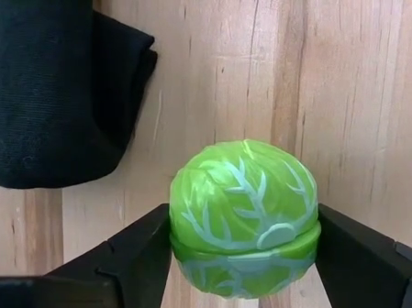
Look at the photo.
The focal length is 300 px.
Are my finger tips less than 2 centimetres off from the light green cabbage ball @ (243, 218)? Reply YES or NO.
NO.
